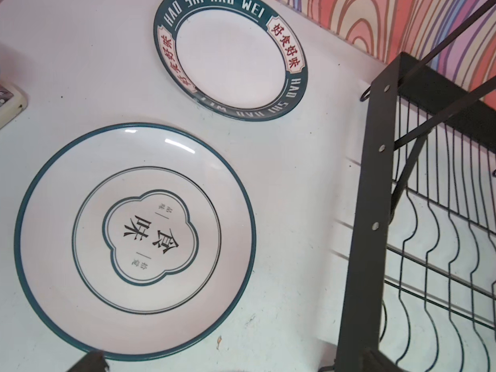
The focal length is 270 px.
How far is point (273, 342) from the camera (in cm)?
26.1
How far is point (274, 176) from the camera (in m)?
0.319
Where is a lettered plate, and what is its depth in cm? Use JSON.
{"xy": [136, 223], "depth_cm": 25.1}
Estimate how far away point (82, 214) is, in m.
0.239
